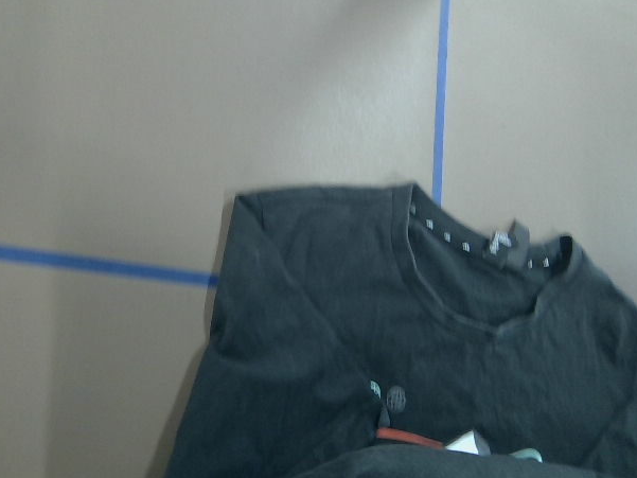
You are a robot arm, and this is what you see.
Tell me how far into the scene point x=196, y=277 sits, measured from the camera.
35.9 centimeters.

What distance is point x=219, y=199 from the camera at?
37.4 centimeters.

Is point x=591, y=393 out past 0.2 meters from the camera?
Yes.

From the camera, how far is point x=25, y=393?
30.9 centimeters.

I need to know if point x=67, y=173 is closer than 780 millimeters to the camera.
Yes.

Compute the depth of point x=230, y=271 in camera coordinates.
36.3 centimeters.

